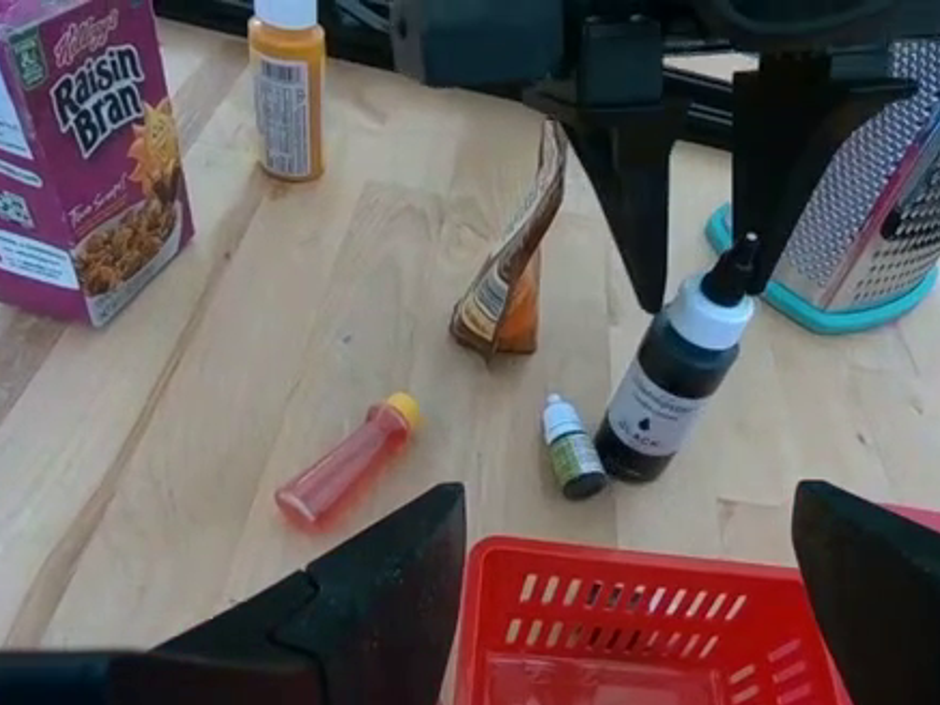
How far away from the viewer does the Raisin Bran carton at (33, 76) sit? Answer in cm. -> I'd estimate 21 cm.
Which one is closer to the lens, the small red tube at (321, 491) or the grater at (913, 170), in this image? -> I'd say the small red tube.
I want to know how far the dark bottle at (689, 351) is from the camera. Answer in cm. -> Approximately 26 cm.
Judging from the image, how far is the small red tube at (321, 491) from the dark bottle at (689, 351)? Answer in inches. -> The distance is about 6 in.
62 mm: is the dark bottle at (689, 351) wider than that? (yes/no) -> no
